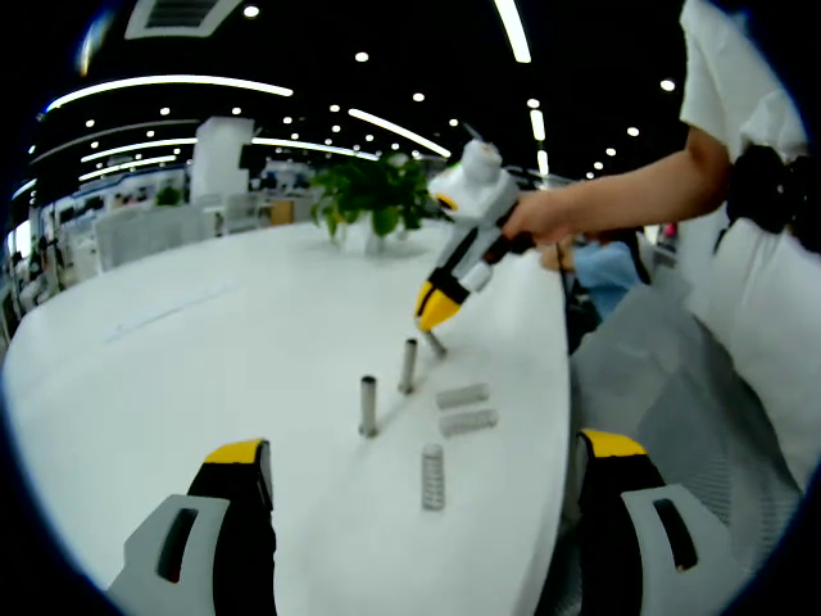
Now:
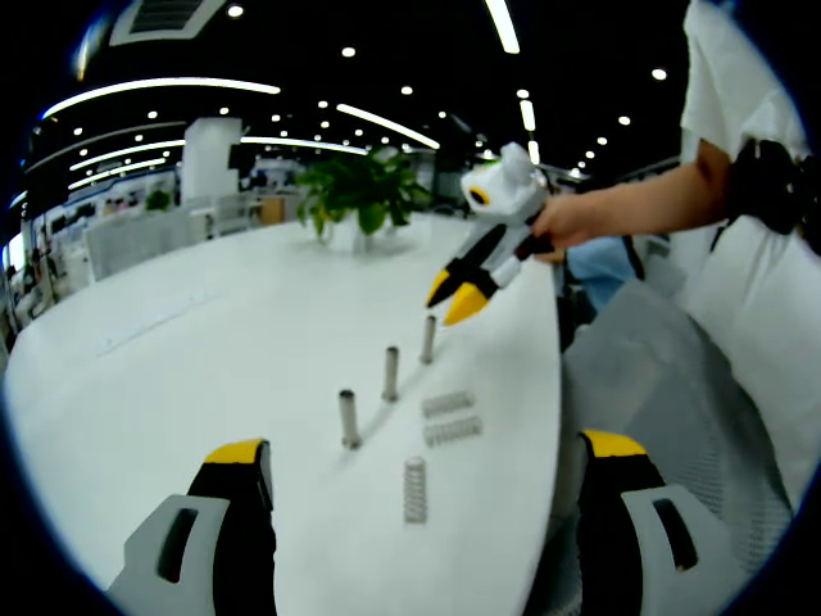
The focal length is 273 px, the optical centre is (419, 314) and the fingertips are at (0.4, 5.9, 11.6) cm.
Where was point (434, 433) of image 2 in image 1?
[450, 424]
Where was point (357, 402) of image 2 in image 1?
[378, 389]
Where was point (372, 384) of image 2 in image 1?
[388, 376]
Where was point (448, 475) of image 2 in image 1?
[465, 465]
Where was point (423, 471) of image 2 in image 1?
[441, 460]
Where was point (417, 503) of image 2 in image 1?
[435, 491]
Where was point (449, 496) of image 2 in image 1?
[466, 484]
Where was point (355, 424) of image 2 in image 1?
[374, 412]
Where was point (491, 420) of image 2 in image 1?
[506, 413]
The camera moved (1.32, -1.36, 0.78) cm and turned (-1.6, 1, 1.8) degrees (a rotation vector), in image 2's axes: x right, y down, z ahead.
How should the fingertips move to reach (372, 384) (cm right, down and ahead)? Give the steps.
Same point in image 1: (388, 376)
Lens distortion: small
With the camera's turn undone = (388, 376) rotated by (1.6, -1, -1.8) degrees = (385, 369)
Parallax in y = 369 - 384 = -15 px
Pixels from centre = 369 - 314 = 55 px
Depth = (focal length × move down - pixels from centre × move ahead) / parallax = (273 × (-1.36) - 55 × 0.78) / (-15) = (-371.28 - 42.9) / (-15) = -414.18 / (-15) = 27.6 cm
Right of the camera ≈ -4.9 cm
Down from the camera ≈ 7.4 cm
From the fingertips = (right, down, depth) - fingertips = (-4.9, 7.4, 27.6) - (0.4, 5.9, 11.6) = (-5.3, 1.5, 16.0) cm
Between the fingers? no
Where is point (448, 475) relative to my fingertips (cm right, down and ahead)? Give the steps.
Same point in image 1: (465, 465)
Lens distortion: too large to triangulate
Estimated depth ≈ 18.7 cm
Right of the camera ≈ 2.3 cm
Down from the camera ≈ 12.7 cm
From the fingertips = (right, down, depth) - fingertips = (2.3, 12.7, 18.7) - (0.4, 5.9, 11.6) = (1.9, 6.8, 7.1) cm
Between the fingers? no
